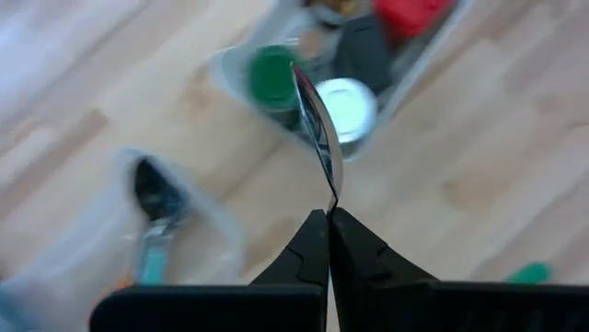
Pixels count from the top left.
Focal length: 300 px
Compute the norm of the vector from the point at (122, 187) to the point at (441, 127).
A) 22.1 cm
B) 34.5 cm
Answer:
B)
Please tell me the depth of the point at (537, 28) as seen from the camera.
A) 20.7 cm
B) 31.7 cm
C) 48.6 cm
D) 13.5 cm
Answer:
B)
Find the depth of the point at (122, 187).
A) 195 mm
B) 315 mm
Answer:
B)
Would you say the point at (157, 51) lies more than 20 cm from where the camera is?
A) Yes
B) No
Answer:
A)
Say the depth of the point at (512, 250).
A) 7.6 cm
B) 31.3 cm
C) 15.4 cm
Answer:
B)
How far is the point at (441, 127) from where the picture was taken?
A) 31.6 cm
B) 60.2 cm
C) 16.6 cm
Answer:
A)
